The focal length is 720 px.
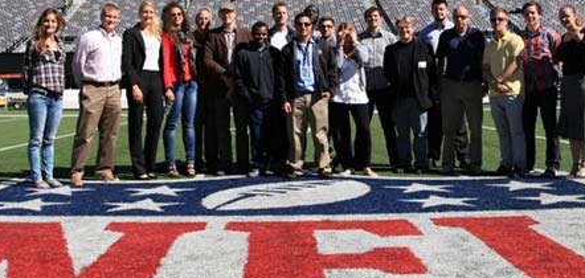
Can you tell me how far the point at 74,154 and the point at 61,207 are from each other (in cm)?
157

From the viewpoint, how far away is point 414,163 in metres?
8.26

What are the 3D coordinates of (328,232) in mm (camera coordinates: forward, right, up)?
(4636, 234, -604)

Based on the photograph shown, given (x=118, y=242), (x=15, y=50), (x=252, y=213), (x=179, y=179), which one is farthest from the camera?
(x=15, y=50)

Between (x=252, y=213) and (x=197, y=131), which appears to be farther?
(x=197, y=131)

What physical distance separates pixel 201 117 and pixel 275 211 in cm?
308

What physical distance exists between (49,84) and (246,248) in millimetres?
3685

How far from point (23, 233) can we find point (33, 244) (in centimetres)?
37

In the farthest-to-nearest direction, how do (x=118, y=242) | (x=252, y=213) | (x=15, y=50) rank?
(x=15, y=50) > (x=252, y=213) > (x=118, y=242)

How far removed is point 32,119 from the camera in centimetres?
700

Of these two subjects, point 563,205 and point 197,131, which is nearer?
point 563,205

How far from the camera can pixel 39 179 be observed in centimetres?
694

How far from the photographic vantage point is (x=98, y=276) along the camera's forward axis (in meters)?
3.63

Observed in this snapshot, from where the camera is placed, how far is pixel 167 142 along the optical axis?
792 centimetres

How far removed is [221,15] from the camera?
7701 millimetres

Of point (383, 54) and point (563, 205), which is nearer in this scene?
point (563, 205)

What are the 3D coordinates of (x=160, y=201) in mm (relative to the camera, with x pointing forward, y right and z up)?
(6002, -1108, -529)

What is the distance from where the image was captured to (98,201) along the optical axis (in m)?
6.01

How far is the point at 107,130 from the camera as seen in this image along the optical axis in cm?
761

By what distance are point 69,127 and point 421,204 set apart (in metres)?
13.7

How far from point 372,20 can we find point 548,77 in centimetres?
199

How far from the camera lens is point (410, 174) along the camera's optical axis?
309 inches

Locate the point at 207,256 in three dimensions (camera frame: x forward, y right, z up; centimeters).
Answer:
(405, -48, -66)
